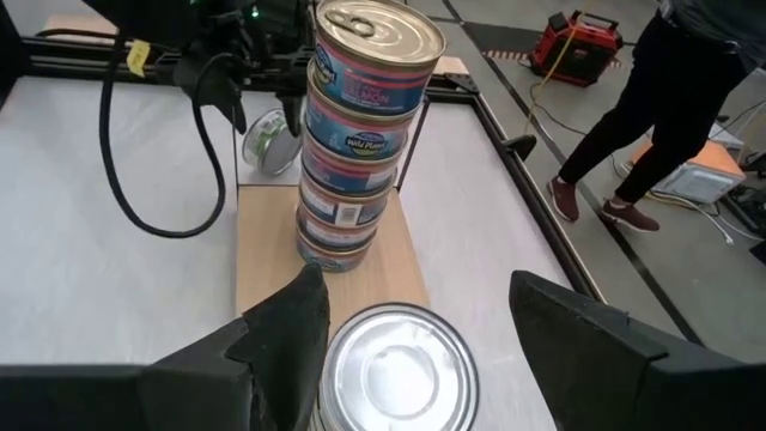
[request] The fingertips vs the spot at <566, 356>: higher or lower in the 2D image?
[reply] higher
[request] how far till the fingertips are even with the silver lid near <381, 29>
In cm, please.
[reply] roughly 18.8 centimetres
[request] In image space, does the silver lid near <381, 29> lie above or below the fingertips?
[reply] above
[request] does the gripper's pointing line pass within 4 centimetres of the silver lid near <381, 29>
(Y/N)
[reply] N
